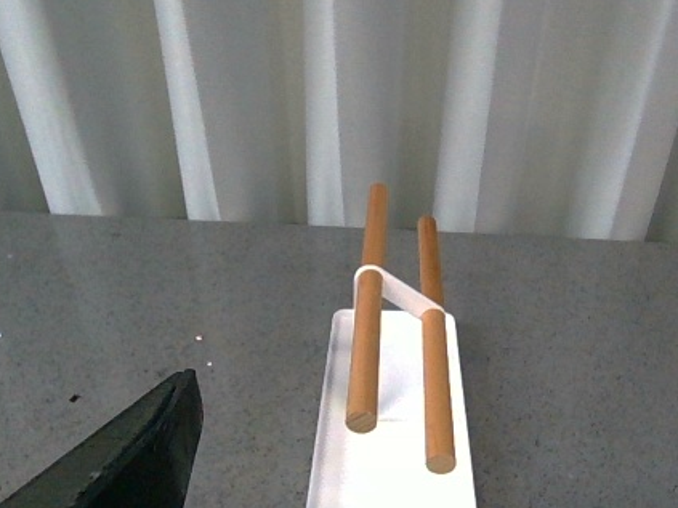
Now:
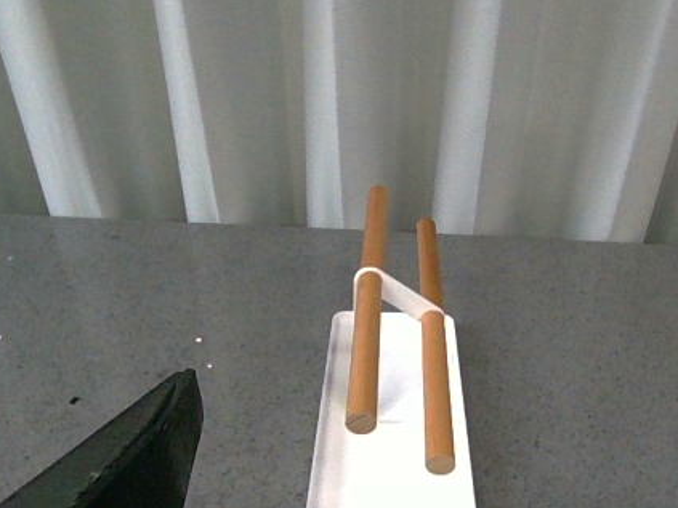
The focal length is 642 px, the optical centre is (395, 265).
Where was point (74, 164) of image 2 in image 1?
[74, 161]
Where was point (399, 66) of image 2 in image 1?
[400, 63]
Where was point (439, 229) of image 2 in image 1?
[440, 227]
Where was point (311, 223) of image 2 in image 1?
[312, 221]
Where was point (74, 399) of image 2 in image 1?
[74, 397]
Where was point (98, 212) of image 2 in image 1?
[98, 209]
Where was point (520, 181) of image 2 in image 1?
[520, 179]
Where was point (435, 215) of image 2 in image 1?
[435, 213]
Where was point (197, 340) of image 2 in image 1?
[198, 338]
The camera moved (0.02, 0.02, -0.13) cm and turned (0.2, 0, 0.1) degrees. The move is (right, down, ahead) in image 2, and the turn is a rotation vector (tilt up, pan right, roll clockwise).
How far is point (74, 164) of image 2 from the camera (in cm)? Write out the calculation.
Same point in image 1: (74, 161)
Lens distortion: small
Corrected for the turn = (74, 161) rotated by (-0.2, 0, -0.1) degrees = (74, 164)
Disparity in x = 74 − 74 = 0 px, too small to triangulate
Estimated depth ≈ 69.7 cm
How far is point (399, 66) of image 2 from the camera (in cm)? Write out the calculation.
Same point in image 1: (400, 63)
Lens distortion: small
Corrected for the turn = (400, 63) rotated by (-0.2, 0, -0.1) degrees = (400, 65)
Disparity in x = 400 − 399 = 1 px, too small to triangulate
Estimated depth ≈ 65.4 cm
